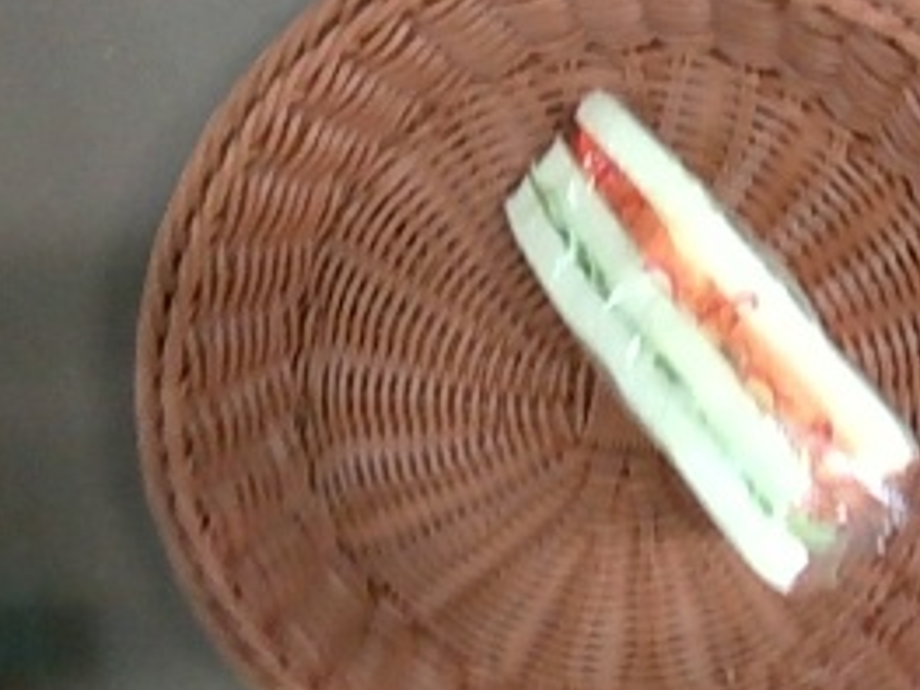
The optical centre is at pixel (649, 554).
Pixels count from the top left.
- Along the camera axes (x right, y up, z backward), how far is the sandwich from the camera in each direction? Give signed values in centimeters.
= 1.6, 5.4, -34.9
